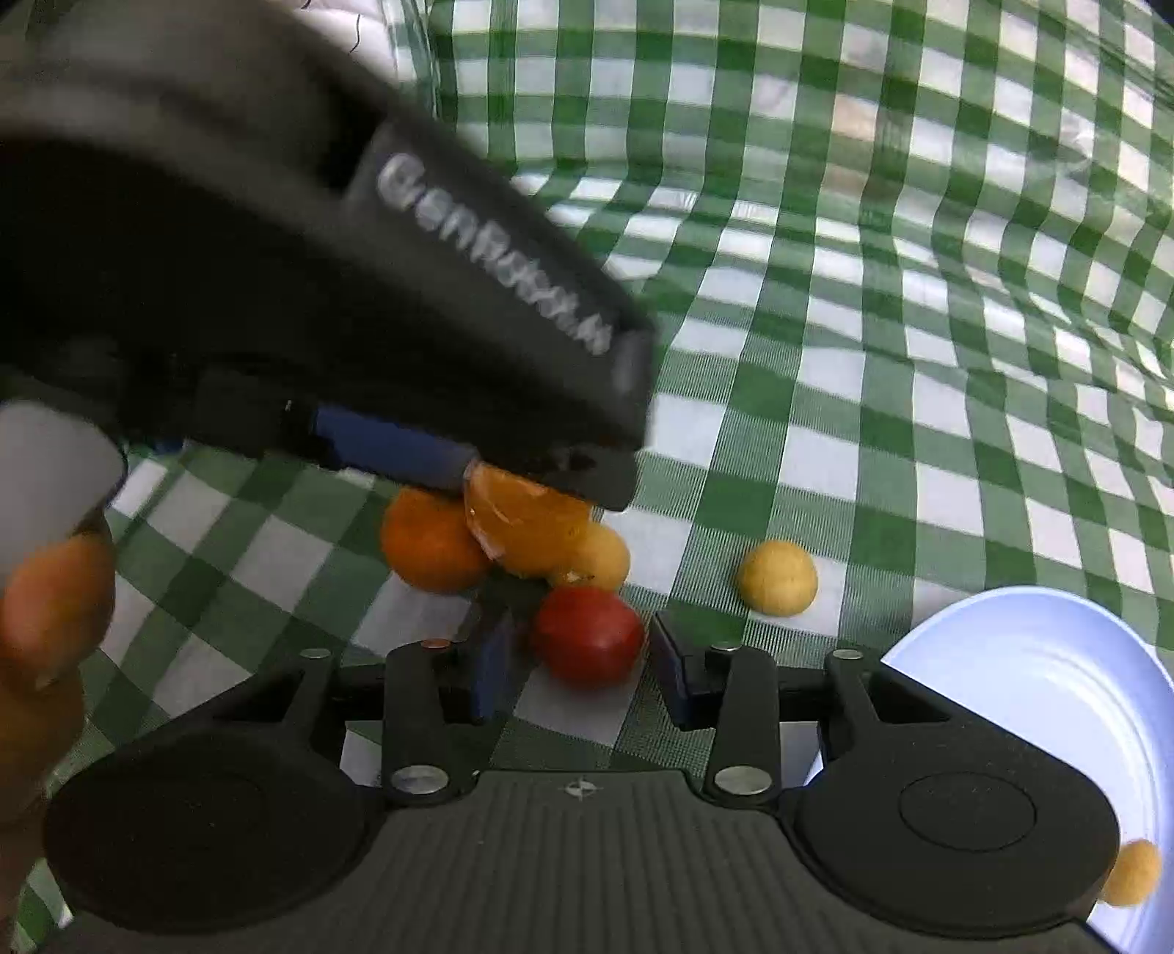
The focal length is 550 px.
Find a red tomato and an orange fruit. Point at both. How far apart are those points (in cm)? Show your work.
Red tomato: at (588, 637), depth ≈ 15.0 cm
Orange fruit: at (527, 525), depth ≈ 14.8 cm
Difference in the image plane ≈ 3.6 cm
Depth difference = 15.0 - 14.8 = 0.2 cm
Straight-line distance = √(difference in the image plane² + depth difference²) = √(3.6² + 0.2²) = 3.6 cm
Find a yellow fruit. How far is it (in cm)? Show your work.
Position in the image: (776, 574)
Opposite edges: (777, 540), (777, 616)
Size in pixels = 616 - 540 = 76 px
Real size ≈ 2.5 cm
Distance = focal length · real size / size in pixels = 550 · 2.5 / 76 = 18.1 cm
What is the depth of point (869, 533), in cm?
19.4
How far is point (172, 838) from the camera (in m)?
0.04
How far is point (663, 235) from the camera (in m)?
0.33
